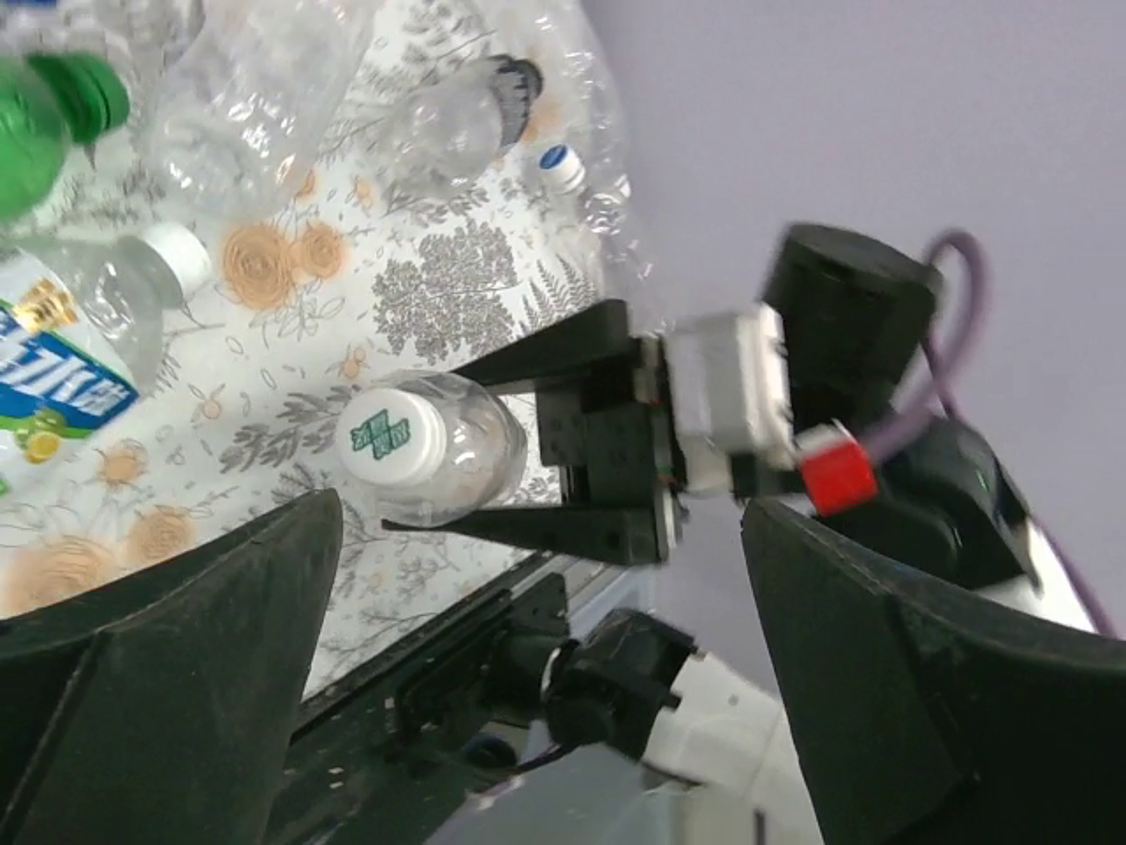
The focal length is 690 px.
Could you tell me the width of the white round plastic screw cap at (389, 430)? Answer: The white round plastic screw cap at (389, 430) is roughly 31 millimeters across.
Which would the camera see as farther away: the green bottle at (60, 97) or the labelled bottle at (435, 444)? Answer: Of the two, the green bottle at (60, 97) and the labelled bottle at (435, 444), the farther is the green bottle.
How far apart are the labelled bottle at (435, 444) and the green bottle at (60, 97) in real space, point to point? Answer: The green bottle at (60, 97) lies at a distance from the labelled bottle at (435, 444) of about 191 millimeters.
